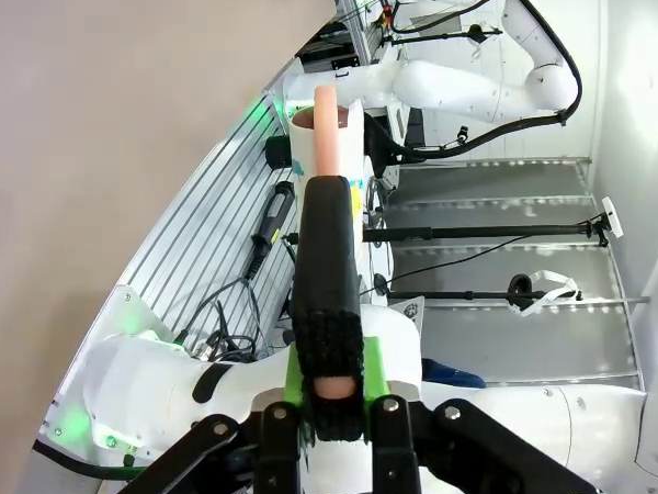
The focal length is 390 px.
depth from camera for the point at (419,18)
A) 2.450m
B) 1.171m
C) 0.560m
A) 2.450m
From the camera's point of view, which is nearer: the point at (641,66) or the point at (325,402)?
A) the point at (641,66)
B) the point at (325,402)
B) the point at (325,402)
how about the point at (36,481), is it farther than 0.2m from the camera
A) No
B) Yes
B) Yes
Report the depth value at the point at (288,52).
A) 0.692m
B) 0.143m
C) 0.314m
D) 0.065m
A) 0.692m
